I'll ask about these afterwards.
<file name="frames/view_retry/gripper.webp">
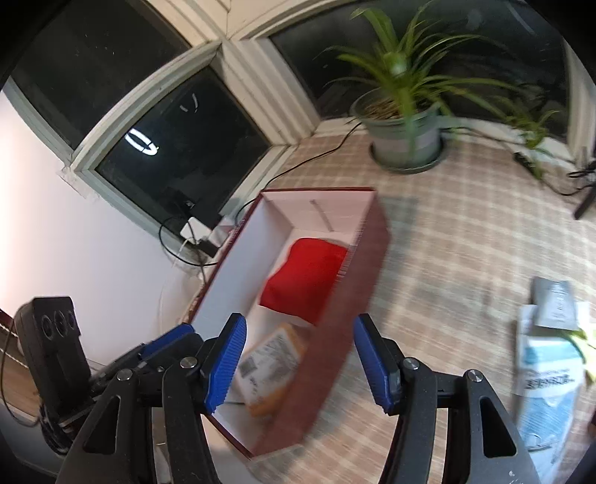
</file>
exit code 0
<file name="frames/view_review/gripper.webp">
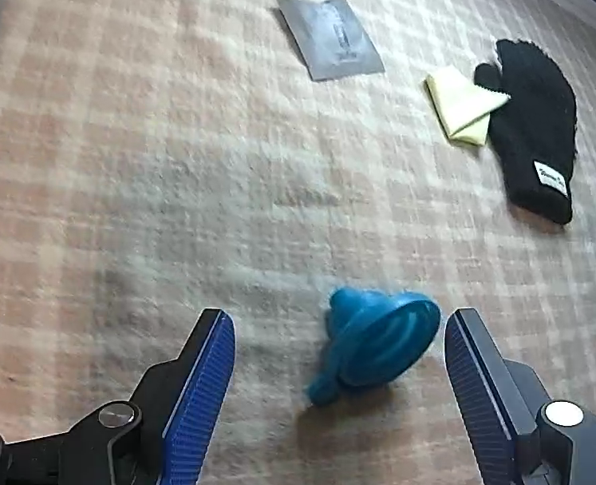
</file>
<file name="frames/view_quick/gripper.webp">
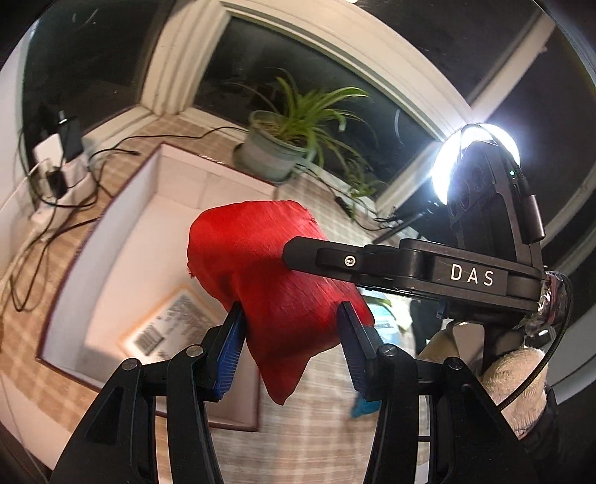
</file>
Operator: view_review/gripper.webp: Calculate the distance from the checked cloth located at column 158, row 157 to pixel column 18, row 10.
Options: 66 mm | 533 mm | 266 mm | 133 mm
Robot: 133 mm
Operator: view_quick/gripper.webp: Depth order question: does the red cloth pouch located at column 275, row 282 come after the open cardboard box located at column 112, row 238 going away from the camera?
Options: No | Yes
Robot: No
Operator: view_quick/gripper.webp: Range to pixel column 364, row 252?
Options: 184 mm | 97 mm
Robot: 97 mm
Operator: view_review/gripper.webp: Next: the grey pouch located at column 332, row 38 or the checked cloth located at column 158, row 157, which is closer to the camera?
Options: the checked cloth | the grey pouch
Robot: the checked cloth
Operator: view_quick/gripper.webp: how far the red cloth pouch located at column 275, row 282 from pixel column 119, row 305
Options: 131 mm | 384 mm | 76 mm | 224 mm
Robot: 224 mm
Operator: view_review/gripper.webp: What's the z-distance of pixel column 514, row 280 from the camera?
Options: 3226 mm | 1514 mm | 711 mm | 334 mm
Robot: 334 mm
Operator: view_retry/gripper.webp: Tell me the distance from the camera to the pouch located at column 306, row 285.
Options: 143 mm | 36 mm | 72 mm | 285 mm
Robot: 285 mm
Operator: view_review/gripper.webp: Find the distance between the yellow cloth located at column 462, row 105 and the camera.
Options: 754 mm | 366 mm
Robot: 366 mm
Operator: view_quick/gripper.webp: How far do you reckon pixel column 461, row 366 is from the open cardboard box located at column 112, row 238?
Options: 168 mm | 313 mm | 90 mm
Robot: 313 mm
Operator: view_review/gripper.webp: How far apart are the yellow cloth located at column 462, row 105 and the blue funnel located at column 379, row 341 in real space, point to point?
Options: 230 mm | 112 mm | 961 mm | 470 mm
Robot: 230 mm
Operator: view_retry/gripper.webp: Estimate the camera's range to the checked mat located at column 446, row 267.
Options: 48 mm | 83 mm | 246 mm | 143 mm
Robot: 246 mm
